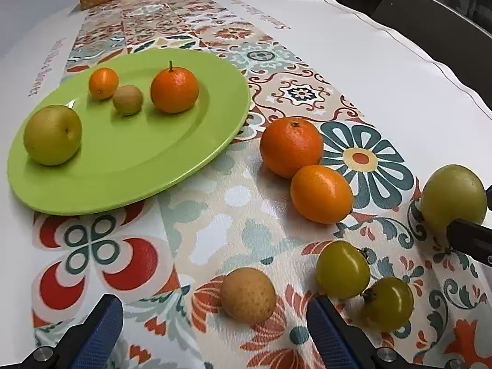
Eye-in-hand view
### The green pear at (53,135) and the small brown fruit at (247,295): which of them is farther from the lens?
The green pear

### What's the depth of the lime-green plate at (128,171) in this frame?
18.0 centimetres

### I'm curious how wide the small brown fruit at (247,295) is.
2.7 centimetres

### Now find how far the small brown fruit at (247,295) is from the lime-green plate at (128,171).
11.6 centimetres

